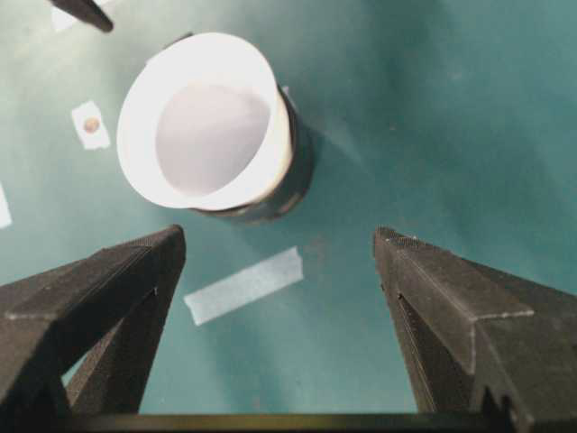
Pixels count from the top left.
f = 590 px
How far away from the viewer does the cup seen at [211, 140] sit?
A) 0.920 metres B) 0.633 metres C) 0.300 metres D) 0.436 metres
C
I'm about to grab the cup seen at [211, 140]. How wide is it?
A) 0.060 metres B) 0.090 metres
B
